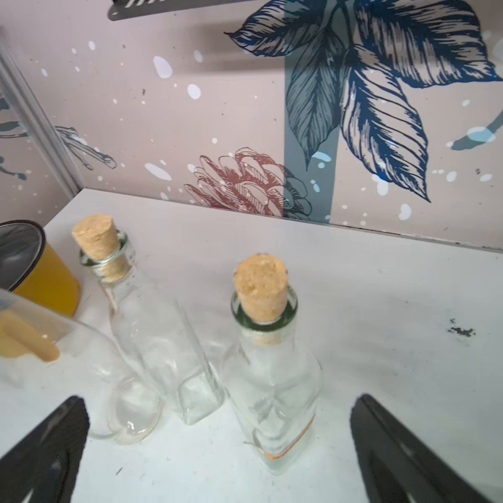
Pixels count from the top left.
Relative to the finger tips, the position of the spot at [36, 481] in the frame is lower.
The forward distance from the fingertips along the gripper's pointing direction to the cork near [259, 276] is 3.6 centimetres.
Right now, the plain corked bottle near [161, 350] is 13.3 centimetres from the gripper tips.
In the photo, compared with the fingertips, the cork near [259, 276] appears higher.
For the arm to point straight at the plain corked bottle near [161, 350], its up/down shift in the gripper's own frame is 7.5 centimetres down.
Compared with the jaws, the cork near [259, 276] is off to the right.
